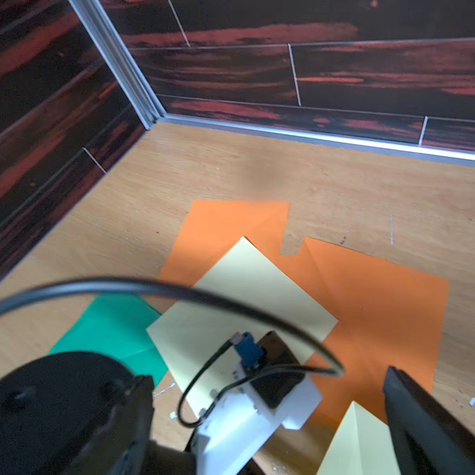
sideways move to the orange paper located at [386, 301]:
Right: 5.9 inches.
the green paper located at [109, 332] left-right offset from the jaws:
Left: 9.1 inches.
forward distance from the gripper tips along the approach axis to the green paper located at [109, 332]:
9.1 inches.
